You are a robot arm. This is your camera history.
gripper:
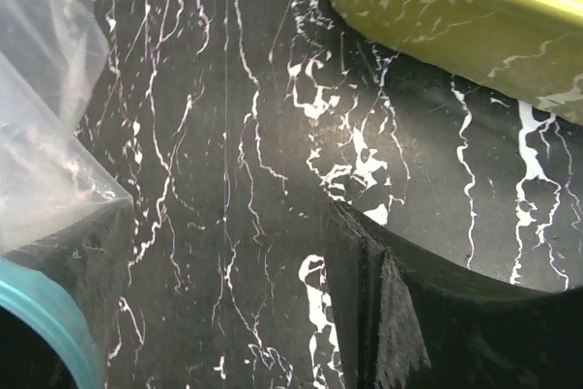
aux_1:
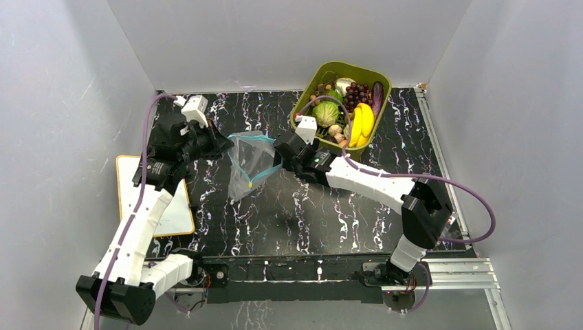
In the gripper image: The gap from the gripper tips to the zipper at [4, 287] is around 3.3 inches.
